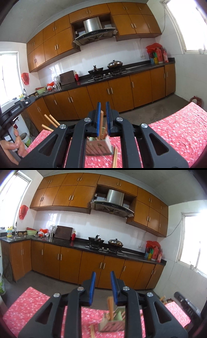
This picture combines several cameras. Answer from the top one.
What distance is the holder at <98, 147> from the camera at? Use a full sentence.
By my estimate, the holder at <98, 147> is 0.7 feet from the camera.
Of the spot at <135, 141> and the spot at <110, 67>, which is a longer way from the camera? Use a full sentence.
Checking the spot at <135, 141> against the spot at <110, 67>, the farther from the camera turns out to be the spot at <110, 67>.
What's the distance from my viewpoint to the spot at <149, 85>? Use a full sentence.
The estimated depth of the spot at <149, 85> from the camera is 4.3 feet.
Can you tell how far the spot at <160, 86> is from the camera? Use a full sentence.
The camera is separated from the spot at <160, 86> by 4.3 feet.
